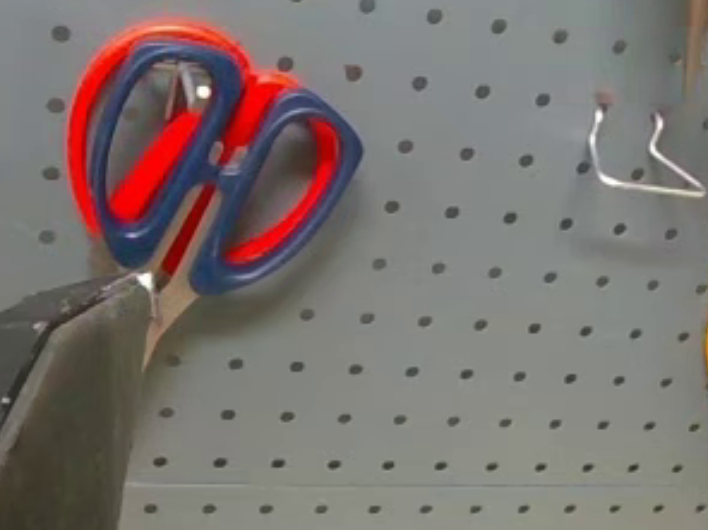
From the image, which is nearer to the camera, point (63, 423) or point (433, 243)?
point (63, 423)

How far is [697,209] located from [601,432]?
116mm

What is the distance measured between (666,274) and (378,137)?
144mm

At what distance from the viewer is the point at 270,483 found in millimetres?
416

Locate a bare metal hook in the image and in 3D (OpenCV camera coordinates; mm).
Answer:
(649, 154), at (117, -43, 371)

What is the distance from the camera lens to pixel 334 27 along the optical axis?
32.3 centimetres

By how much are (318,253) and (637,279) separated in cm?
13.8

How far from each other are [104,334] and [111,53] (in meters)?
0.228

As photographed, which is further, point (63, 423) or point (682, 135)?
point (682, 135)

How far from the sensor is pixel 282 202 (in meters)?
0.346

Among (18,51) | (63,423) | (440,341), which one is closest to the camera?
(63,423)

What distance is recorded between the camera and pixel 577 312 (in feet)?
1.318

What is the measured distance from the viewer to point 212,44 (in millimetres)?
308

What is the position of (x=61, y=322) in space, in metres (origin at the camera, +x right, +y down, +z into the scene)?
(-0.025, 0.005, 0.085)

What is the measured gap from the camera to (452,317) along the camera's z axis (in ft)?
1.280

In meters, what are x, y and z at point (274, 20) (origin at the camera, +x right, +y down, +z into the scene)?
(-0.026, -0.082, 0.318)

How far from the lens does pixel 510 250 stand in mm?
380

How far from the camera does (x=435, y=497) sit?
0.439 metres
